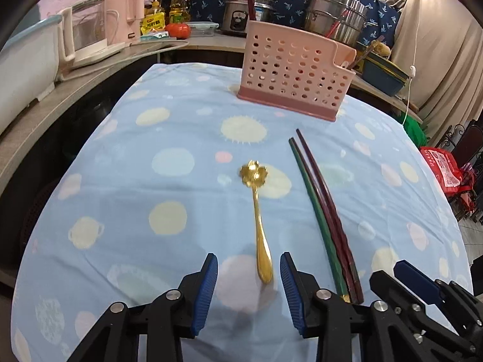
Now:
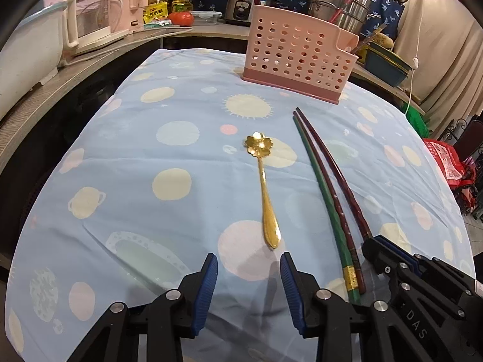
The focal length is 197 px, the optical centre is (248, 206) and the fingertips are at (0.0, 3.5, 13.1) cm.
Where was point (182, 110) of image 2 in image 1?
[177, 135]
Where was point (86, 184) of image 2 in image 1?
[85, 214]
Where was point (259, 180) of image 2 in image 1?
[253, 213]
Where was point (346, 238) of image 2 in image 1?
[342, 269]
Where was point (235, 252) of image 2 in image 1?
[229, 287]
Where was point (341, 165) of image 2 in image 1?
[335, 191]
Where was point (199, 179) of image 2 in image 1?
[194, 212]
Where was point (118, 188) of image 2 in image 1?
[116, 220]
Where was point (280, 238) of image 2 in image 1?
[273, 272]
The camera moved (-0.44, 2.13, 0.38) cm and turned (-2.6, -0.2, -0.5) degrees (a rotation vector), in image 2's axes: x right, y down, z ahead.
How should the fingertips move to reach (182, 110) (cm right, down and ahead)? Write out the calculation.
In image 1: (177, 135)
Lens distortion: too large to triangulate
Estimated depth ≈ 21.9 cm
Right of the camera ≈ -8.3 cm
Down from the camera ≈ -12.2 cm
From the fingertips = (right, down, depth) − fingertips = (-8.3, -12.2, 21.9) − (0.0, 3.5, 13.1) = (-8.3, -15.7, 8.8) cm
Between the fingers? no
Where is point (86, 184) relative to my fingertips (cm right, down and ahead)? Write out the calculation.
In image 1: (85, 214)
Lens distortion: too large to triangulate
Estimated depth ≈ 14.5 cm
Right of the camera ≈ -16.0 cm
Down from the camera ≈ -2.1 cm
From the fingertips = (right, down, depth) − fingertips = (-16.0, -2.1, 14.5) − (0.0, 3.5, 13.1) = (-16.0, -5.6, 1.4) cm
Between the fingers? no
